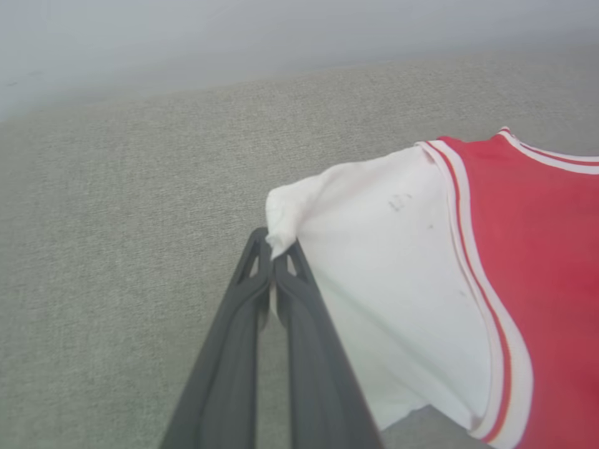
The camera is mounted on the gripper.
Query: distance camera the garment seen at [573, 262]
Result: 7.1 inches, roughly.
Query: So how far away from us is point [326, 142] in this picture?
Result: 9.3 inches from the camera.
Query: Who's farther from the camera here, point [228, 134] or point [517, 217]?
Result: Point [228, 134] lies farther out.
